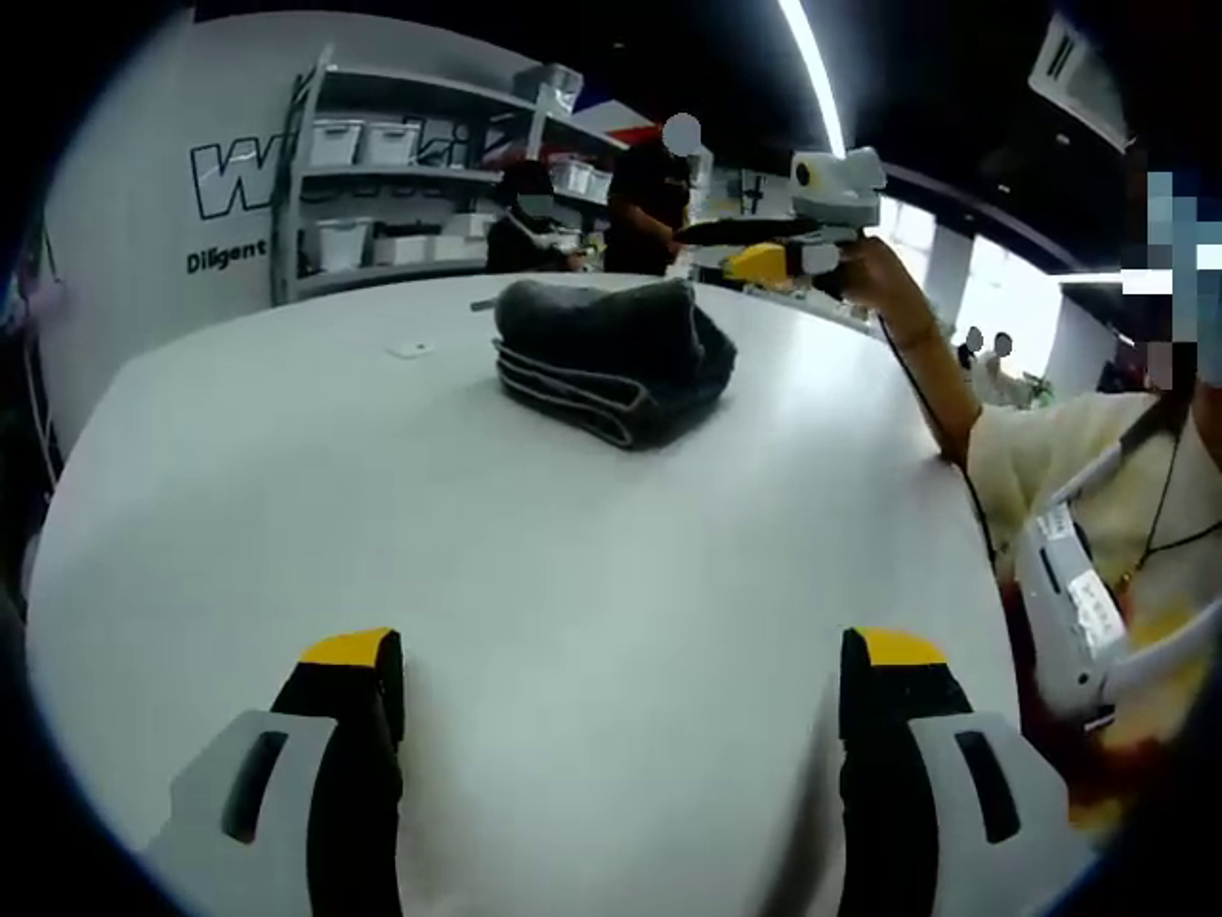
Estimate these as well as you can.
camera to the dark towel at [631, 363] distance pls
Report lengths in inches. 11.0 inches
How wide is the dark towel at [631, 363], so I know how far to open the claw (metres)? 0.107 metres
